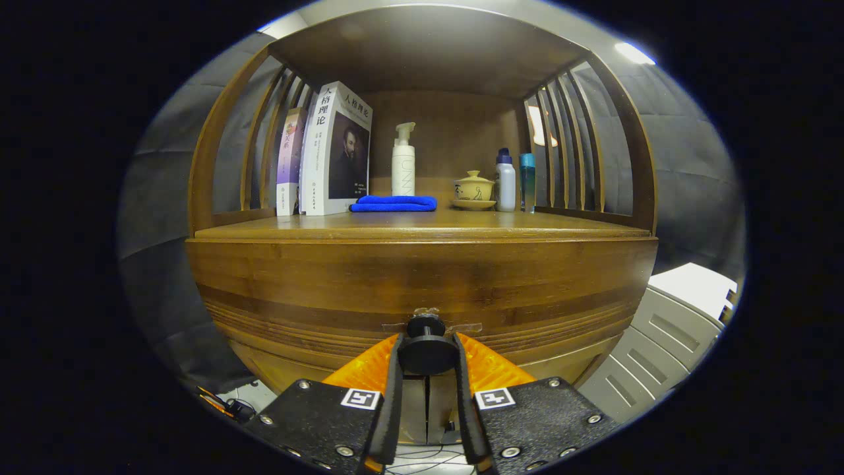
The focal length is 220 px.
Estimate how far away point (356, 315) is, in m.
0.144
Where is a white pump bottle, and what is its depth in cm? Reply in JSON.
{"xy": [403, 150], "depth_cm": 35.1}
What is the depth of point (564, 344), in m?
0.156
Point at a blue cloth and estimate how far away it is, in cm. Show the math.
Location: (370, 203)
Opposite edges: (352, 204), (436, 202)
Span in the image = √((436 - 352)² + (204 - 202)²) = 84 px
Physical span ≈ 13.6 cm
Distance from the camera = focal length × physical span / span in the image = 220 × 13.6 / 84 = 35.6 cm
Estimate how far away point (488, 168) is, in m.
0.468
